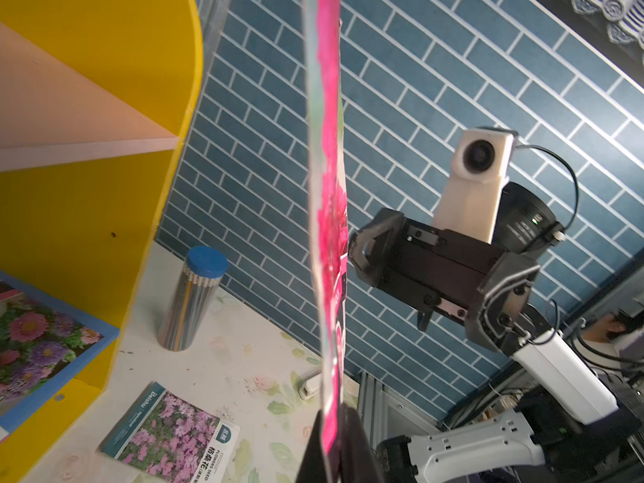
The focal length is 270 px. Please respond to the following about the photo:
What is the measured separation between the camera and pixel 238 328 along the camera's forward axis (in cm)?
66.3

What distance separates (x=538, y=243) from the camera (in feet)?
0.806

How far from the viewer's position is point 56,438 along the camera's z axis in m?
0.355

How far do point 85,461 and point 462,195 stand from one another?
544 mm

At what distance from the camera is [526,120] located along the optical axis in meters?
0.527

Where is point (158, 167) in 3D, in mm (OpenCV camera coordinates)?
(-163, -68, 287)

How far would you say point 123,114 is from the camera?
0.245 meters

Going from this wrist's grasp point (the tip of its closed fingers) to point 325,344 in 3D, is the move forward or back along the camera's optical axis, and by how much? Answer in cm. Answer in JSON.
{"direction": "back", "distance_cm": 3.4}

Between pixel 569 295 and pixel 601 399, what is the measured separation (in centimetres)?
35.9

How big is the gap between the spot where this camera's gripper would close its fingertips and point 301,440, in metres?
0.537

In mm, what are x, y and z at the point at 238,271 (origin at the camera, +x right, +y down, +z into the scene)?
(-234, 82, 779)

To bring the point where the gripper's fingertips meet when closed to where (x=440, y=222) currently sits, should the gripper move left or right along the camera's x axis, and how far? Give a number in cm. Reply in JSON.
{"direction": "right", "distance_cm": 10.1}

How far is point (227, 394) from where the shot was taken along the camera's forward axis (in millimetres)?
522

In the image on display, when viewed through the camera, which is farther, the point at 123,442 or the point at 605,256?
the point at 605,256

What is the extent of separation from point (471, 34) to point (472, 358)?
694 millimetres

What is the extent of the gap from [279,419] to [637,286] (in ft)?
2.600

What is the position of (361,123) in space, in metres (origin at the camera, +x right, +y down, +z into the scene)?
(0.088, -0.237, 0.602)

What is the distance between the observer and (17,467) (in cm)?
32.0

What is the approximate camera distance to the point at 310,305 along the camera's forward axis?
0.762 meters

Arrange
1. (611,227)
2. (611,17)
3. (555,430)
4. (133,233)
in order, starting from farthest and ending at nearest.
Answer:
1. (611,227)
2. (611,17)
3. (555,430)
4. (133,233)

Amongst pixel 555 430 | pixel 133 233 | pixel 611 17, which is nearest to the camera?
pixel 133 233

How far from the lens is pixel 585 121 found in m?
0.505

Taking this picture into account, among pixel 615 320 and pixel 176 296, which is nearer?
pixel 176 296

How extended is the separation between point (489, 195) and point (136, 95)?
0.315 meters

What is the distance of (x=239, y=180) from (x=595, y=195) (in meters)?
0.786

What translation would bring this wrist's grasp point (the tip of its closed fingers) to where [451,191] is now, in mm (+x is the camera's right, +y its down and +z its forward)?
(103, -94, 131)

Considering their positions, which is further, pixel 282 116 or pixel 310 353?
pixel 310 353
